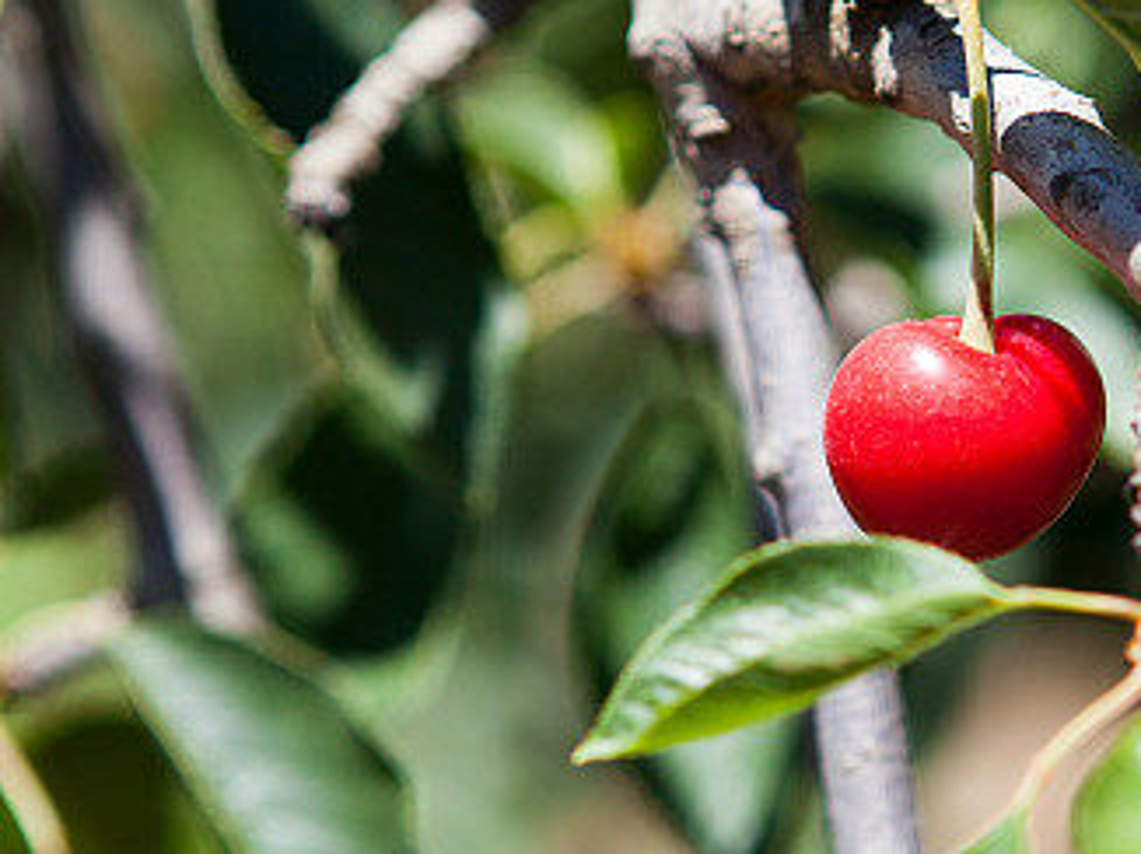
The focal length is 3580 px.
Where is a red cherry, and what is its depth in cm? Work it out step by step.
Position in the image: (964, 432)
Edge pixels: (827, 449), (1104, 414)
Size in pixels = √((1104 - 827)² + (449 - 414)²) = 279 px
Physical size ≈ 2.2 cm
Depth = focal length · physical size / size in pixels = 3580 · 2.2 / 279 = 28.2 cm
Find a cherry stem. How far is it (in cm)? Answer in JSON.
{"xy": [981, 145], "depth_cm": 26.8}
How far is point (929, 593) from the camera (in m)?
0.255
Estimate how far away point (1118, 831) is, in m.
0.244
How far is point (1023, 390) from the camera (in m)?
0.284
